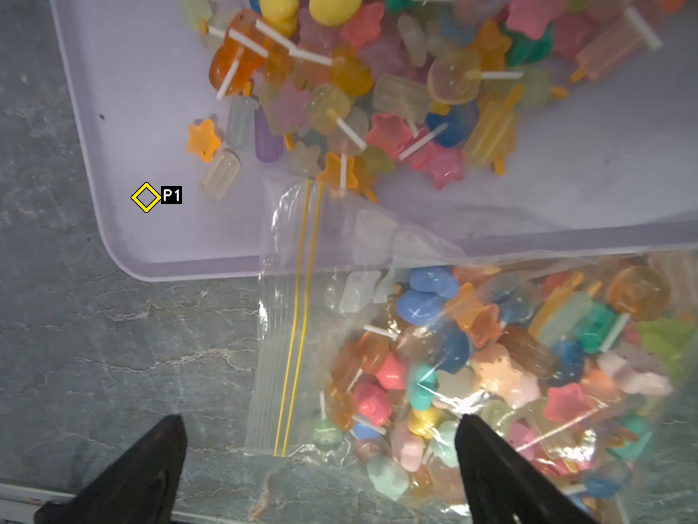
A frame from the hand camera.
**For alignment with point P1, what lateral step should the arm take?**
11.6 cm to the left

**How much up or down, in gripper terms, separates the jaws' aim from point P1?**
3.5 cm up

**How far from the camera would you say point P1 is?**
20.2 cm

